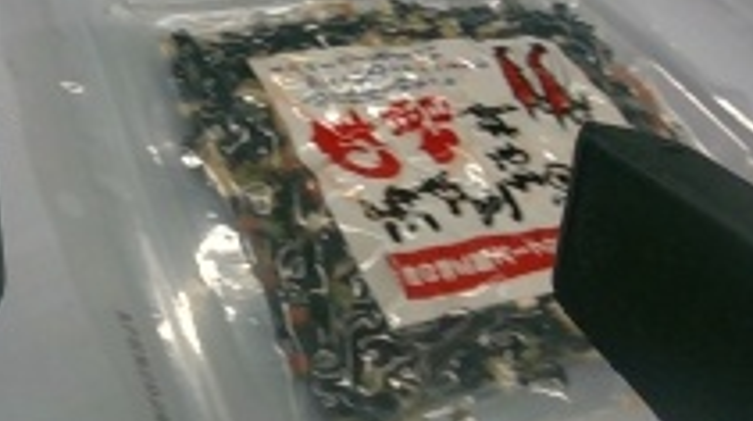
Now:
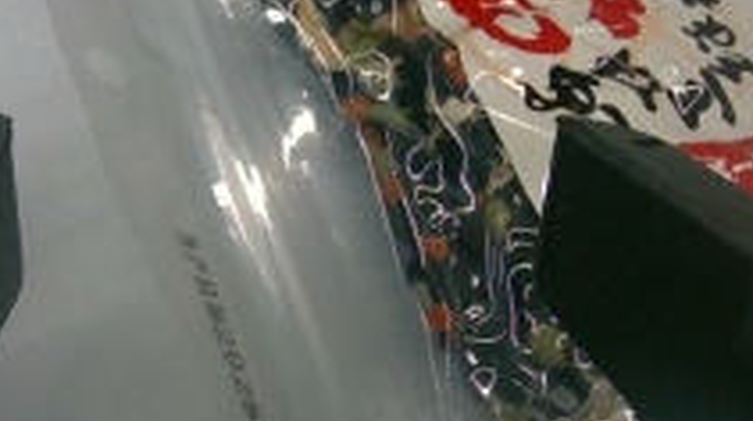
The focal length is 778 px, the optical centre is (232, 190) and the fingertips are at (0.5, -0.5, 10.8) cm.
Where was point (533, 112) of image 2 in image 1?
[369, 220]
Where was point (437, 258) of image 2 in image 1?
[298, 323]
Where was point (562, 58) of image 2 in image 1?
[394, 180]
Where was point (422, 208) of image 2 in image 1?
[288, 290]
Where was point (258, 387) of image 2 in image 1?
[168, 405]
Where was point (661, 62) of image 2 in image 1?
[469, 179]
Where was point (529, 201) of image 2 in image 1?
[365, 282]
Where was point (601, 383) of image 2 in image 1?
[410, 403]
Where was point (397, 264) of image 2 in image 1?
[270, 328]
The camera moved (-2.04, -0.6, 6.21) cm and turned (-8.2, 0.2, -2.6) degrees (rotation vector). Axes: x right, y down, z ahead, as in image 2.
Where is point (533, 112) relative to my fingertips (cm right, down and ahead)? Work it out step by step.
Match in image 1: (369, 220)
Lens distortion: small
With the camera's turn undone = (369, 220) rotated by (8.2, -0.2, 2.6) degrees = (368, 115)
Shift in x = 368 - 533 = -165 px
Pixels from centre = 368 - 232 = 136 px
Depth = (focal length × move right - pixels from centre × move ahead) / shift = (778 × (-2.04) - 136 × 6.21) / (-165) = (-1587.12 - 844.56) / (-165) = -2431.68 / (-165) = 14.7 cm
Right of the camera = (x - centre x) × depth / focal length = (533 - 232) × 14.7 / 778 = 5.7 cm
Down from the camera = (y - centre y) × depth / focal length = (112 - 190) × 14.7 / 778 = -1.5 cm
From the fingertips = (right, down, depth) - fingertips = (5.7, -1.5, 14.7) - (0.5, -0.5, 10.8) = (5.2, -1.0, 3.9) cm
Would closing now pinch that exact spot? no
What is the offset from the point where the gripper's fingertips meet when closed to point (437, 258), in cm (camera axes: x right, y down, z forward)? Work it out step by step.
Match in image 1: (298, 323)
Lens distortion: small
With the camera's turn undone = (298, 323) rotated by (8.2, -0.2, 2.6) degrees = (291, 213)
Shift in x = 291 - 437 = -146 px
Pixels from centre = 291 - 232 = 59 px
Depth = (focal length × move right - pixels from centre × move ahead) / shift = (778 × (-2.04) - 59 × 6.21) / (-146) = (-1587.12 - 366.39) / (-146) = -1953.51 / (-146) = 13.4 cm
Right of the camera = (x - centre x) × depth / focal length = (437 - 232) × 13.4 / 778 = 3.5 cm
Down from the camera = (y - centre y) × depth / focal length = (258 - 190) × 13.4 / 778 = 1.2 cm
From the fingertips = (right, down, depth) - fingertips = (3.5, 1.2, 13.4) - (0.5, -0.5, 10.8) = (3.0, 1.7, 2.6) cm
Would closing now pinch that exact spot? no
